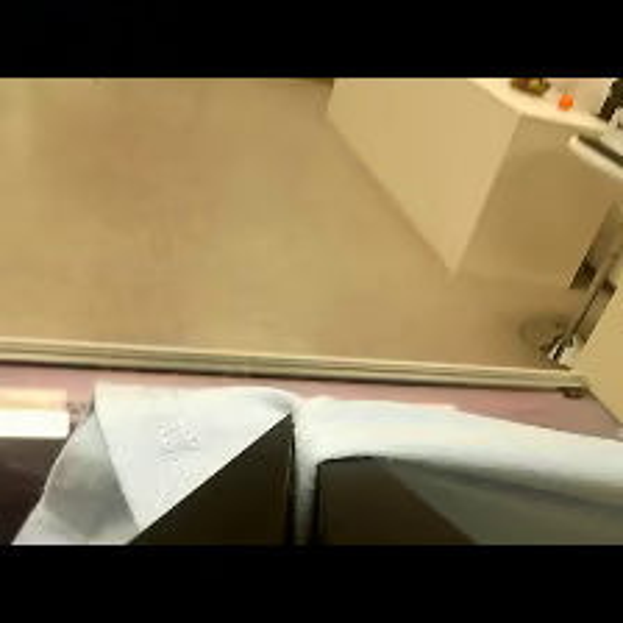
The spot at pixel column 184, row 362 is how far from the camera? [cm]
Looks like 116.7 cm.
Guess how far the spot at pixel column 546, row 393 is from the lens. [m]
About 1.354 m from the camera.
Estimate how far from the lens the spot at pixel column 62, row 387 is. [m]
About 1.032 m from the camera.
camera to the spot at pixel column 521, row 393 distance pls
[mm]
Around 1331 mm.
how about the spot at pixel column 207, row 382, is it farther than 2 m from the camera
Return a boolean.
false
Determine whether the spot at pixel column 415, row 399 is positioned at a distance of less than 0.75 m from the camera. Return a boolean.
false
